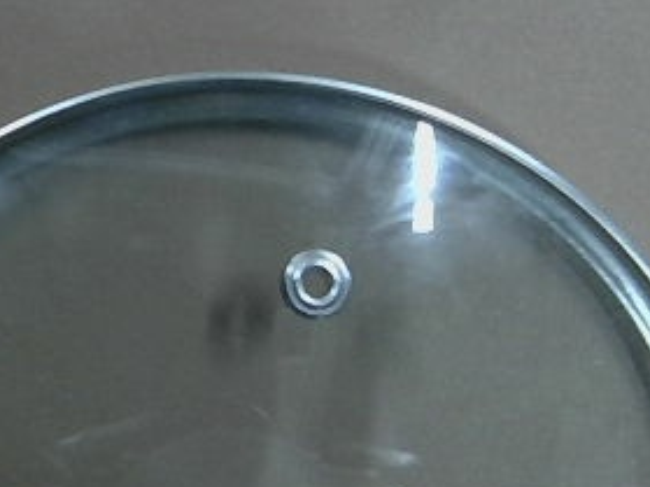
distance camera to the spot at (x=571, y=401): 200 mm
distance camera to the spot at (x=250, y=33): 179 mm
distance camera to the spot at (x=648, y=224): 196 mm
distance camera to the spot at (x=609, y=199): 194 mm
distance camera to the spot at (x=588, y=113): 191 mm
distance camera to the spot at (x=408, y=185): 188 mm
